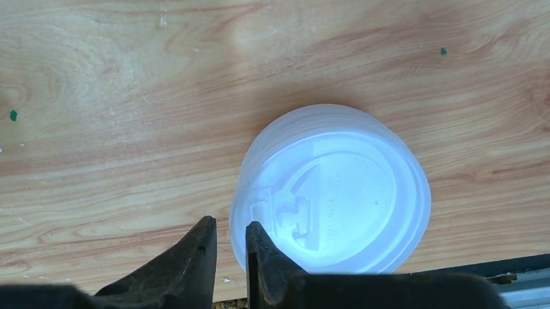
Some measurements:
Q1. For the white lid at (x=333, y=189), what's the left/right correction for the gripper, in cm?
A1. right 4.8

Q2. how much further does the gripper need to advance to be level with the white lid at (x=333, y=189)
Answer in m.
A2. 0.020

